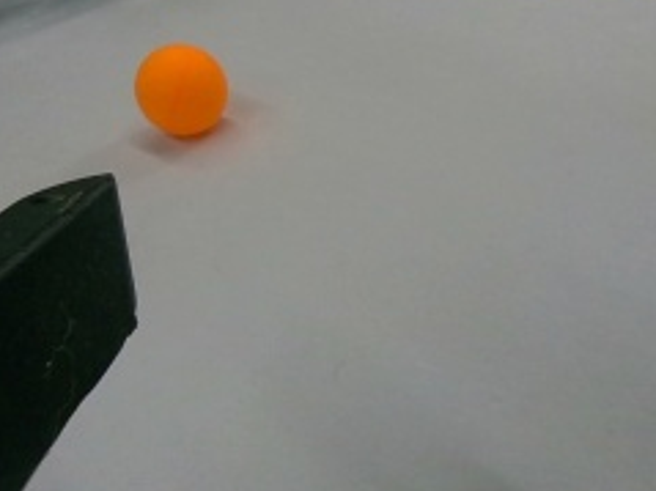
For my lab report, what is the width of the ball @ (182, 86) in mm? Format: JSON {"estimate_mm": 39}
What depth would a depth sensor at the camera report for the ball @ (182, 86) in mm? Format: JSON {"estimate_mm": 252}
